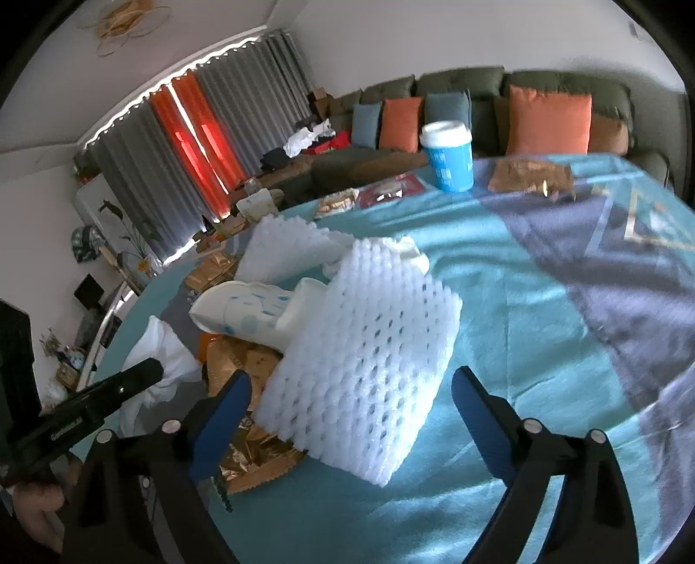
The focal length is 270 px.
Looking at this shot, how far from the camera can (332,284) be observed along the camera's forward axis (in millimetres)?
138

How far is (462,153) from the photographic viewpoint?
0.236m

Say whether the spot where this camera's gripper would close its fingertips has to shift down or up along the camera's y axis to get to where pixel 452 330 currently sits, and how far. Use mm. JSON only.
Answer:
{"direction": "up", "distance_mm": 21}

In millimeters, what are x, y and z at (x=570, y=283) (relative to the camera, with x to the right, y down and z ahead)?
(151, -13, 137)

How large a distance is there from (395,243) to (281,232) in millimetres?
77

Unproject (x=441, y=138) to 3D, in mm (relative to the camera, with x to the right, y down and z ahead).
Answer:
(95, -171, 230)

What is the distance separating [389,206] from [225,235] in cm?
112.4

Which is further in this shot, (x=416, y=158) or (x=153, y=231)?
(x=153, y=231)

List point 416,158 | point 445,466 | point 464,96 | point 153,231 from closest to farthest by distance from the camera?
1. point 445,466
2. point 464,96
3. point 416,158
4. point 153,231

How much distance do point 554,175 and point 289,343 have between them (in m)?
0.324

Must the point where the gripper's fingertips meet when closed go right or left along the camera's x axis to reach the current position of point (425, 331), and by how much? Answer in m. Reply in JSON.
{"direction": "right", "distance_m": 0.037}

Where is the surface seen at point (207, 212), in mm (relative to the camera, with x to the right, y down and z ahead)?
(-2010, -1252, 3243)

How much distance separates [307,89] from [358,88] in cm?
118.8

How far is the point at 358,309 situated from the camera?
0.432 ft

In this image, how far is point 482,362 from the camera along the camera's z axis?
0.131 meters

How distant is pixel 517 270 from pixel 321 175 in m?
2.168

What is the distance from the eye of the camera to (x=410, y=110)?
1368 mm

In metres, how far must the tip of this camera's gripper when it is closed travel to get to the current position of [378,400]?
0.022

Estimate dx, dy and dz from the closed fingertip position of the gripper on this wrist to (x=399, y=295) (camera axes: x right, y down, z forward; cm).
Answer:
(2.5, -4.0, 0.9)

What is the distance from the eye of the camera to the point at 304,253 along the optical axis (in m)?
0.176

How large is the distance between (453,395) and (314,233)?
0.429 feet

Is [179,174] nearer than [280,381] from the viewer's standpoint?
No

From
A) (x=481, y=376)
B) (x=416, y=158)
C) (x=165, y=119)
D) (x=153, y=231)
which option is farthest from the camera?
(x=153, y=231)

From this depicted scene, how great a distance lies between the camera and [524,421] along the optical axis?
0.064 meters

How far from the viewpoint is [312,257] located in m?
0.180

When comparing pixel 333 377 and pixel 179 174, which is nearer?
pixel 333 377

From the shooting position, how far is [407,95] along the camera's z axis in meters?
1.499
